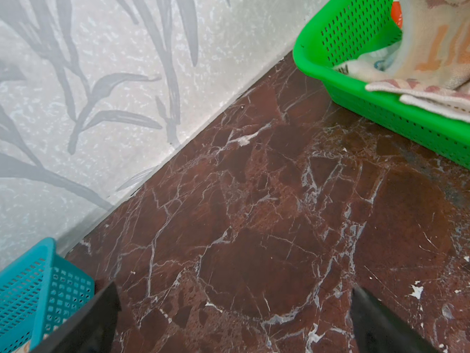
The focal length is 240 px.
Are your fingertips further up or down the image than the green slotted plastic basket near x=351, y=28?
down
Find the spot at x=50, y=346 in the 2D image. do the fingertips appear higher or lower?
higher
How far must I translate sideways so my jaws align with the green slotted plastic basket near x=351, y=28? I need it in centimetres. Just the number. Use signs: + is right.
+17.8
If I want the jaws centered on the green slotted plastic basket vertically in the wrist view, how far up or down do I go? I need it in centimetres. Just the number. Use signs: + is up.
+9.9
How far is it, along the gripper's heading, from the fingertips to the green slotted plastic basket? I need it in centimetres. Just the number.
33.4
